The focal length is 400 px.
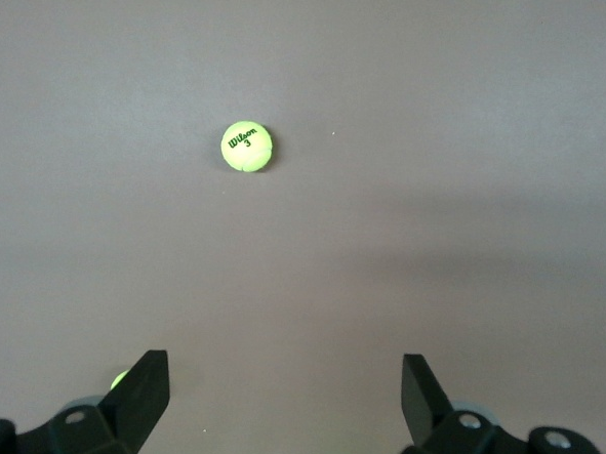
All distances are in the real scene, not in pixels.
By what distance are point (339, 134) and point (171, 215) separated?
28.0 centimetres

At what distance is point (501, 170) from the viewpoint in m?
0.578

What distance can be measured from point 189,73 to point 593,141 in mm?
593

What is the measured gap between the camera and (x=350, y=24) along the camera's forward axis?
0.546 metres

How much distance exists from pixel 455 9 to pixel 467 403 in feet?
1.986

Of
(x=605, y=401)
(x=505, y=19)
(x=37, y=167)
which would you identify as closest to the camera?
(x=505, y=19)

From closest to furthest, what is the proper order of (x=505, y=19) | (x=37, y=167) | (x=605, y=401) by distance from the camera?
1. (x=505, y=19)
2. (x=37, y=167)
3. (x=605, y=401)

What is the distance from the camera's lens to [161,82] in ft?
1.869

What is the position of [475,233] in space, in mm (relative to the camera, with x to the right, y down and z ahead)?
(262, 9, 597)

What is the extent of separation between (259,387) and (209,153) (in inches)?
15.23

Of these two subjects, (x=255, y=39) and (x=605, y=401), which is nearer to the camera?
(x=255, y=39)

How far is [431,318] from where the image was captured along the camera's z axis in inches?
24.56

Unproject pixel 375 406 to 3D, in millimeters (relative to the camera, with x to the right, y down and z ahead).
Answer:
(121, 298, 656)

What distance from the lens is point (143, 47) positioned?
1.841 feet

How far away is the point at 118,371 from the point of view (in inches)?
25.99

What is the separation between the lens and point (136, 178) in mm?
598

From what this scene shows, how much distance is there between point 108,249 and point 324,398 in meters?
0.421

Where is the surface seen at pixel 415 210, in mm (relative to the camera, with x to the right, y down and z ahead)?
(169, -25, 593)

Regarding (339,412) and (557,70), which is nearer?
(557,70)

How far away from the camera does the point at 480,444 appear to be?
0.317 feet

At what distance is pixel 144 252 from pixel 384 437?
0.499 m

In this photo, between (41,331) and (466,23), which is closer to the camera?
(466,23)

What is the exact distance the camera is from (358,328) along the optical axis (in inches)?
24.85
